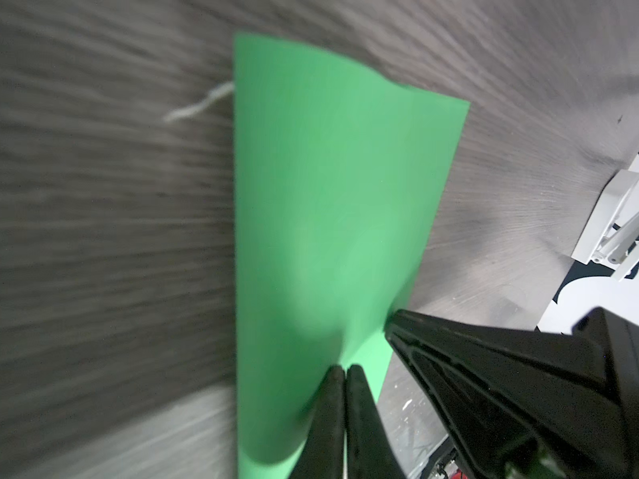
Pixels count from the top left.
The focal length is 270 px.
How far is the surface at (601,404) located from the surface at (605,273)? Report lengths in meters.

approx. 0.658 metres

The surface at (601,404) is how far from the camera? Report lengths in meters.

approx. 0.073 metres

hey which is further back, the surface at (514,444) or the surface at (605,273)

the surface at (605,273)

Tell me the distance from the camera to the surface at (371,321). Report lengths in meters.

approx. 0.114 metres

What is the depth value of the surface at (423,450)? Report lengths in meters.

approx. 0.347 metres

Is it the surface at (558,16) or the surface at (124,356) that's farther from the camera?

the surface at (558,16)

Calculate the distance from the surface at (558,16) to the surface at (514,444). Report lengths in meters.

approx. 0.165 metres

